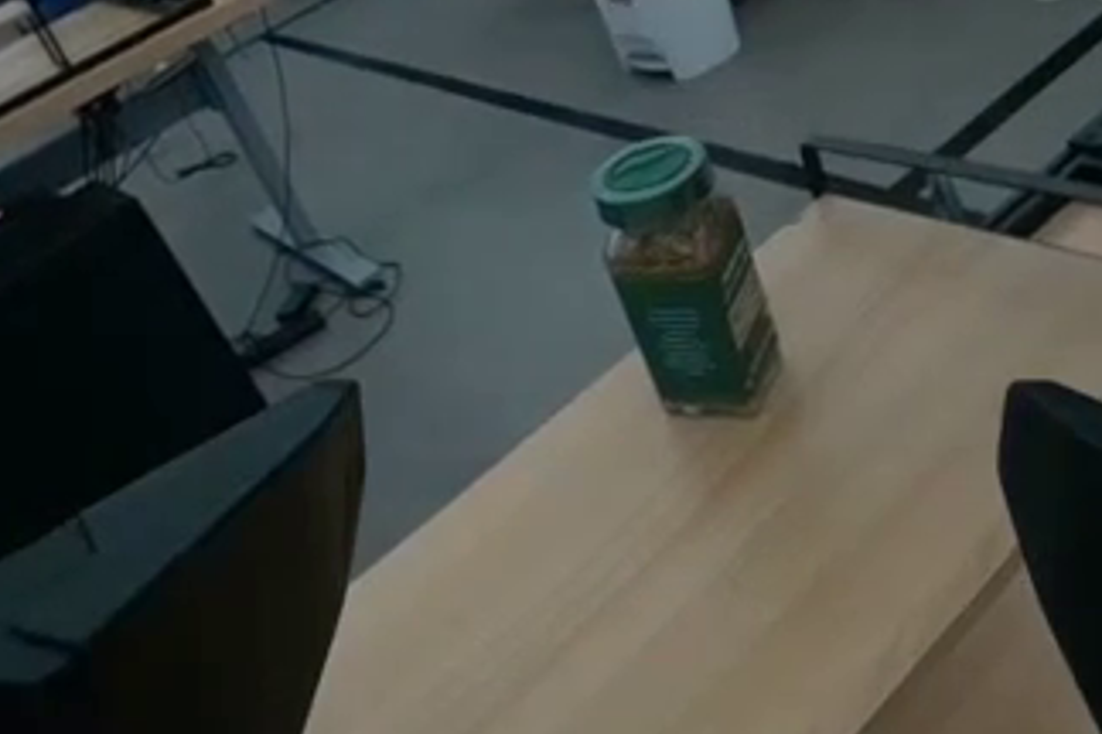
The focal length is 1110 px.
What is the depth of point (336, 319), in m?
2.573
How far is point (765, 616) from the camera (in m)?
0.358
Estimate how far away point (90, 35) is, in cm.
231.7
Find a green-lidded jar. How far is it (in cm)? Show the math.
Position in the image: (677, 244)
Edges: (641, 145), (730, 411)
Size in pixels = √((730 - 641)² + (411 - 145)²) = 280 px
Physical size ≈ 11.0 cm
Depth = focal length · physical size / size in pixels = 1110 · 11.0 / 280 = 43.6 cm
